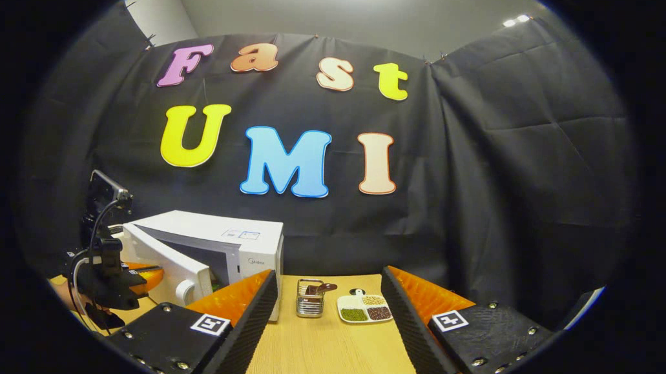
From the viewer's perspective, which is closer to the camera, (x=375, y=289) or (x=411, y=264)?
(x=375, y=289)

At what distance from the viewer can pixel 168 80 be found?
64.2 centimetres

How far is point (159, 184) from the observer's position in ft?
2.103

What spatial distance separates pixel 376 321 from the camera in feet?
1.330

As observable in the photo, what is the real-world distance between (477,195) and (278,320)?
2.815 ft

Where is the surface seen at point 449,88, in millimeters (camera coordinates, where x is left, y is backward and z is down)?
(-614, -853, -582)

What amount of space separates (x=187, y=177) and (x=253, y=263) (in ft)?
1.839

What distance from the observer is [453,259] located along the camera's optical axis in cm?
74.4

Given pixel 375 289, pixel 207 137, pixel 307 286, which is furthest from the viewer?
pixel 207 137

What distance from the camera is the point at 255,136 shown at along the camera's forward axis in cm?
75.2

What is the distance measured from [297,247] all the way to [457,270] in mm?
681

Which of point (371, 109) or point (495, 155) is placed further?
point (371, 109)

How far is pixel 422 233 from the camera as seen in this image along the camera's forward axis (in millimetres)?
832

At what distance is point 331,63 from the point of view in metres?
0.850

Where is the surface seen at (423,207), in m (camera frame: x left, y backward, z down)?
(-0.393, -0.841, 0.104)

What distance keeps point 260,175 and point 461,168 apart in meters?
0.836

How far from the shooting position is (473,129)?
746 mm
